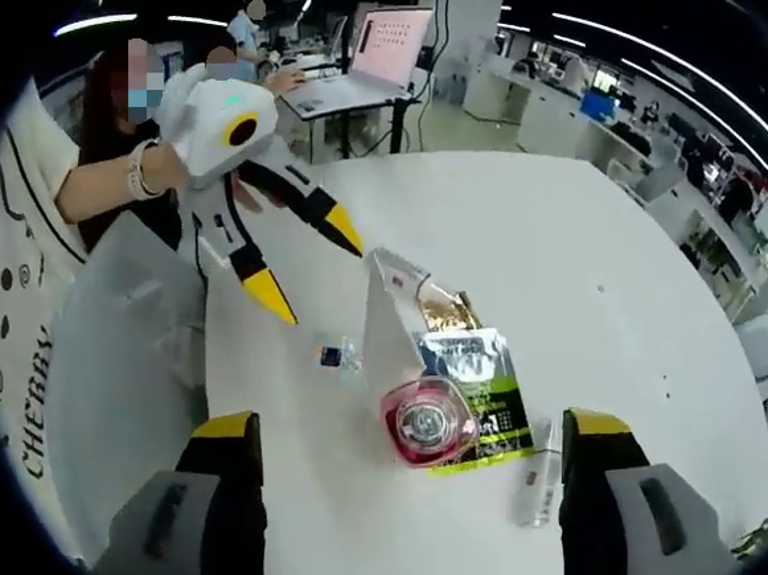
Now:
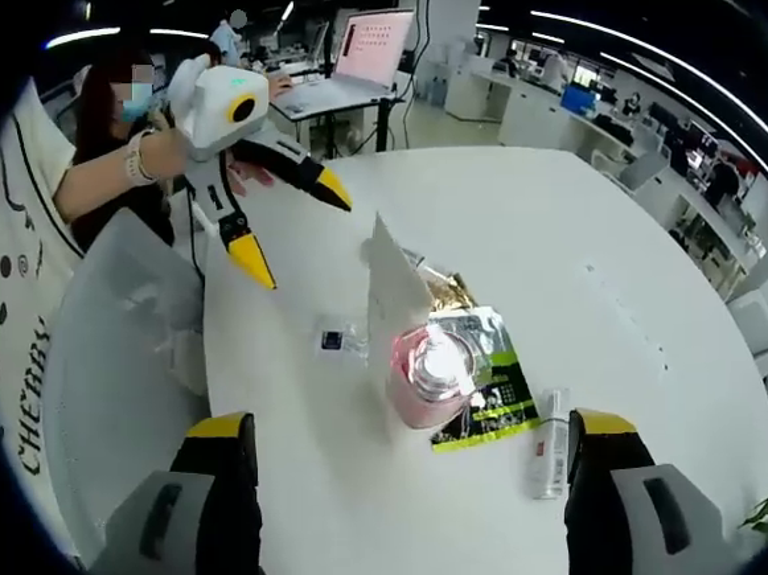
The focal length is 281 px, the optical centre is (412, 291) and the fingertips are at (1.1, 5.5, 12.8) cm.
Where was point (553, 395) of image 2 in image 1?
[550, 425]
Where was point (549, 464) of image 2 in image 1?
[539, 494]
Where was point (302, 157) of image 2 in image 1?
[310, 189]
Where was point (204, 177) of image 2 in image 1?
[206, 206]
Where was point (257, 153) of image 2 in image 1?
[264, 177]
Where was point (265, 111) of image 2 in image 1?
[271, 127]
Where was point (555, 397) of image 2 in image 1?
[552, 427]
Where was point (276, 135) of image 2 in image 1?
[285, 157]
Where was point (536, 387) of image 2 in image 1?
[533, 416]
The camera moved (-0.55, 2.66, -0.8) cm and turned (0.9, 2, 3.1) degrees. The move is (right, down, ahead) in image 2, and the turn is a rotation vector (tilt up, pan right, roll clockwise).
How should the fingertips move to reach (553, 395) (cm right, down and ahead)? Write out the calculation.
Match in image 1: (550, 425)
Lens distortion: too large to triangulate
Depth by eye ≈ 25.5 cm
Right of the camera ≈ 14.9 cm
Down from the camera ≈ 11.0 cm
Offset = (right, down, depth) − fingertips = (14.9, 11.0, 25.5) − (1.1, 5.5, 12.8) = (13.8, 5.5, 12.7) cm
Between the fingers? no
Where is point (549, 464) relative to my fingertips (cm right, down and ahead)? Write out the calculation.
Match in image 1: (539, 494)
Lens distortion: too large to triangulate
Depth by eye ≈ 20.4 cm
Right of the camera ≈ 12.9 cm
Down from the camera ≈ 16.3 cm
Offset = (right, down, depth) − fingertips = (12.9, 16.3, 20.4) − (1.1, 5.5, 12.8) = (11.8, 10.8, 7.6) cm
Between the fingers? no
